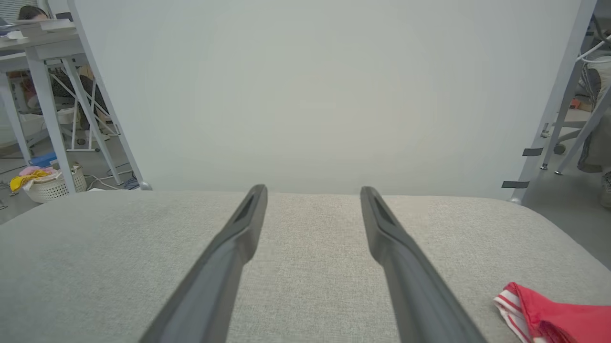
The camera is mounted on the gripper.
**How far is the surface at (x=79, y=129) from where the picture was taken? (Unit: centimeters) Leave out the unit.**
224.6

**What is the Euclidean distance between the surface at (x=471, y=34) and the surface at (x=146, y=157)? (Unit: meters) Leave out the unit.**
0.976

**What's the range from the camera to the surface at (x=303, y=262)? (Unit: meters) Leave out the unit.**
0.306

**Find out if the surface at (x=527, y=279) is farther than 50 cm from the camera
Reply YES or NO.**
NO

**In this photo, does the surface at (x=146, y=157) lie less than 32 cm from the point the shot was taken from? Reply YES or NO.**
NO

